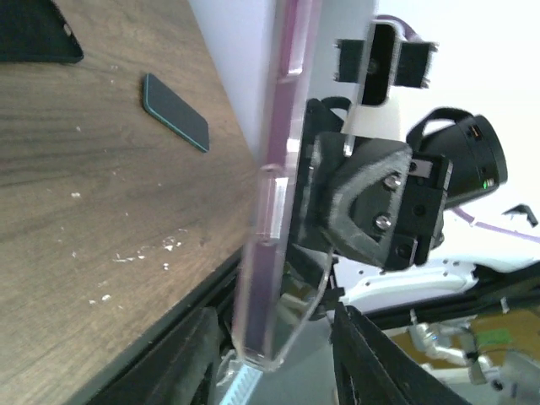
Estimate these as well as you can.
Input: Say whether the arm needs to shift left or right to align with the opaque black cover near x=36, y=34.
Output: left
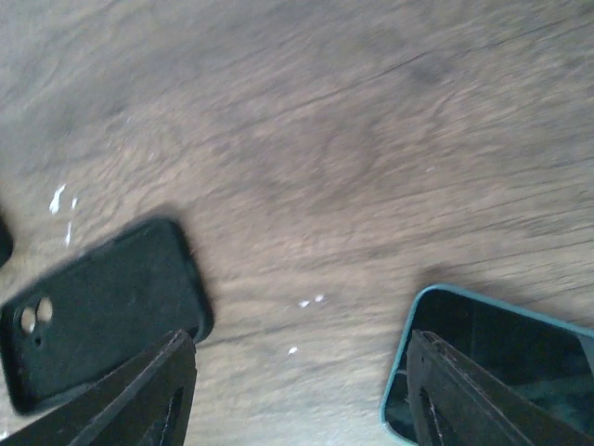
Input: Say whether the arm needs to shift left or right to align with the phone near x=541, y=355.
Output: right
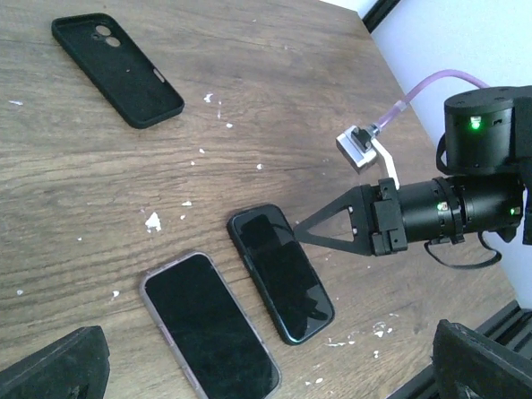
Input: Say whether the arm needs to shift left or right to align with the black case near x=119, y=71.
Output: left
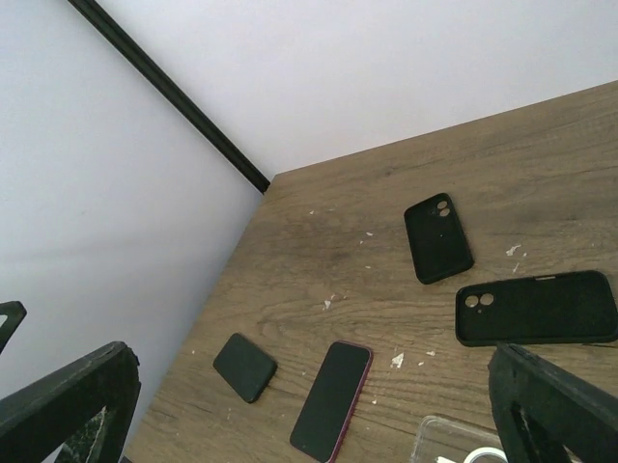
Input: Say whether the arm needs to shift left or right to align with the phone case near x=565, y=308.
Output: right
